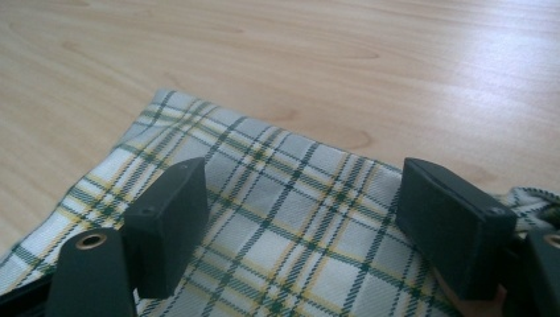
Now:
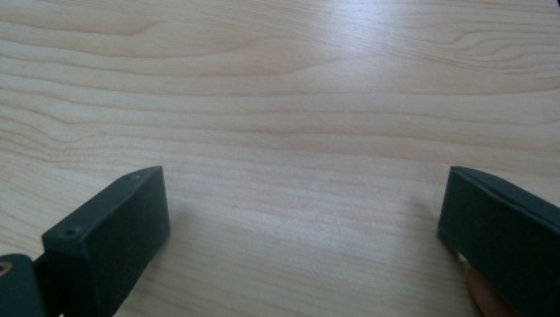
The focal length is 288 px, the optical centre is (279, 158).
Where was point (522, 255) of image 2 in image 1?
on the gripper
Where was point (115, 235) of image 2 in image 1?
on the gripper
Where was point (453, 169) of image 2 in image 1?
on the gripper
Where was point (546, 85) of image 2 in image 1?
out of view
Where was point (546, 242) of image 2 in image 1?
on the gripper
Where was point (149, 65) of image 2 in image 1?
out of view
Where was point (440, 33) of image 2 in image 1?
out of view
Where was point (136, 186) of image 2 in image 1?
on the gripper
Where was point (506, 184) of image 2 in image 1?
on the gripper
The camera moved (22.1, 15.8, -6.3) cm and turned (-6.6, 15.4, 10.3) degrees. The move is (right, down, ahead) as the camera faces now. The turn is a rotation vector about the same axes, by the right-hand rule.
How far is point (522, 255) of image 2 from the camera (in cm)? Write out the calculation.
Same point in image 1: it moves with the camera, so can't triangulate
Estimated depth ≈ 6.0 cm
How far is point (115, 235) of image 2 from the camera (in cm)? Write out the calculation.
Same point in image 1: it moves with the camera, so can't triangulate
Estimated depth ≈ 6.1 cm
